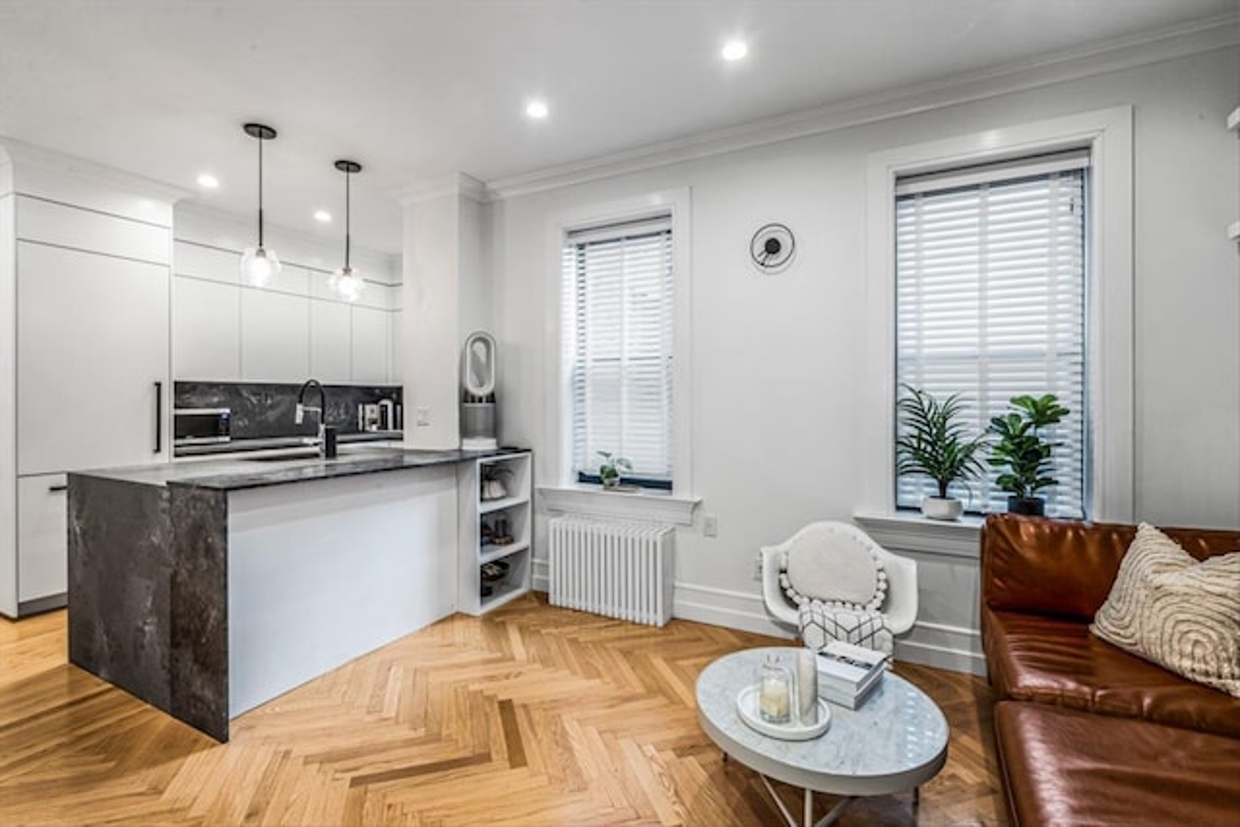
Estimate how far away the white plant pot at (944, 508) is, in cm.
280.1
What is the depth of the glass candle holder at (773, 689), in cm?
168.1
